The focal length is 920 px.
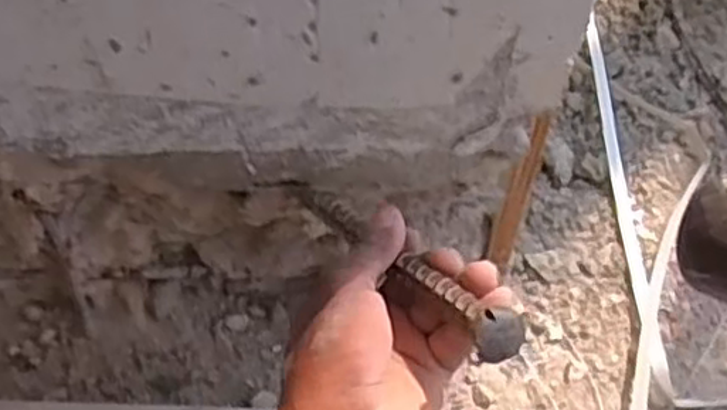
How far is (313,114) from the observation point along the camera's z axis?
0.51 m

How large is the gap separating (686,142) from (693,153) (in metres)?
0.01

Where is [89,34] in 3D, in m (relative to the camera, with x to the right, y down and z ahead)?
(-0.135, -0.084, 0.457)

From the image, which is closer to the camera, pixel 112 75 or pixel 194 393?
pixel 112 75

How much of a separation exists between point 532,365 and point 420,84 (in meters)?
0.33

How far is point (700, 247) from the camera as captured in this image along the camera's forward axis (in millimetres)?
249

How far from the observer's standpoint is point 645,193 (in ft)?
2.73

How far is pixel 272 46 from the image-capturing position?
460 mm

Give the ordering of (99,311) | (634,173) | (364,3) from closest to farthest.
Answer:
1. (364,3)
2. (99,311)
3. (634,173)

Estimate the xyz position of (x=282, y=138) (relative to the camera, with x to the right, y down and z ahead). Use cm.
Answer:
(-4.6, -3.8, 52.2)

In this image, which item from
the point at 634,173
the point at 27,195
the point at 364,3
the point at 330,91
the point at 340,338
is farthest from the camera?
the point at 634,173

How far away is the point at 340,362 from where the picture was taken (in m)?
0.39

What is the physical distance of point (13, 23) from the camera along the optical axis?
0.45 m

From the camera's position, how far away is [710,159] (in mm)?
876

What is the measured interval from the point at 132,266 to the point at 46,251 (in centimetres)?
6.1

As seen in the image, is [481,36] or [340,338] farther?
[481,36]

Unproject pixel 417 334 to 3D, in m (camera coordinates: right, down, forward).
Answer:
(0.026, 0.061, 0.437)

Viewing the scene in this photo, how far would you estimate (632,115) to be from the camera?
34.76 inches

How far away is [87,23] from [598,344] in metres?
0.49

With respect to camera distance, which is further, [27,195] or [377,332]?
[27,195]

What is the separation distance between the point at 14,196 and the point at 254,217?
15.3 centimetres

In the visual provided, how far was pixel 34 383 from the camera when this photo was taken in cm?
69.6

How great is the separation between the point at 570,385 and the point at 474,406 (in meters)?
0.08
